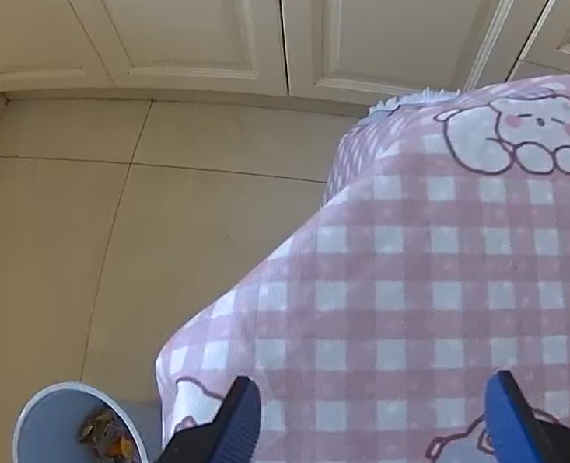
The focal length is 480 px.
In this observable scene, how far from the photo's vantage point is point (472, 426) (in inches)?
6.66

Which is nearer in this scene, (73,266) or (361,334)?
(361,334)

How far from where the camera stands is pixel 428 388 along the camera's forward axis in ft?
0.578

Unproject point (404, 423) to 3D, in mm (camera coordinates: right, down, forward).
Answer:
(45, 76, 172)

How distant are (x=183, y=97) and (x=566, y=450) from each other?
3.641 ft

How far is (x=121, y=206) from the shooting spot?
1020mm

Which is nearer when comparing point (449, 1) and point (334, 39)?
point (449, 1)

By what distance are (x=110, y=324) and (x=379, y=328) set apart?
0.860 meters

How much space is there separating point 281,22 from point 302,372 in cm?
71.7

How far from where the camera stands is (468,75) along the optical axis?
79.6cm

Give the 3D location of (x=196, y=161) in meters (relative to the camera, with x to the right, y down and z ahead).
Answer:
(-0.198, -0.155, 1.040)

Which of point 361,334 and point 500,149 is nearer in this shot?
point 361,334

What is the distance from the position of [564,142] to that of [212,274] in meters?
0.805

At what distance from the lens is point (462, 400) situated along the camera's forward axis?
173 mm

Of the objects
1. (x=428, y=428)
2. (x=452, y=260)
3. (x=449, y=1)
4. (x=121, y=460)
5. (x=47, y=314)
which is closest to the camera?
(x=428, y=428)

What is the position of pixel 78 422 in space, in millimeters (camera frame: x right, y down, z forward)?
(-392, 337, 771)

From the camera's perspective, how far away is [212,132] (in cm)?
106.1

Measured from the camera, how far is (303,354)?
0.185m

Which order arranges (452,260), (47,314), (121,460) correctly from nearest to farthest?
(452,260)
(121,460)
(47,314)

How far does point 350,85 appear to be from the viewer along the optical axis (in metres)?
0.905

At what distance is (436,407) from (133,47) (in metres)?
0.921

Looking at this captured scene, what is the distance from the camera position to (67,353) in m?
0.917

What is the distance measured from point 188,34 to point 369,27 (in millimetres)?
336
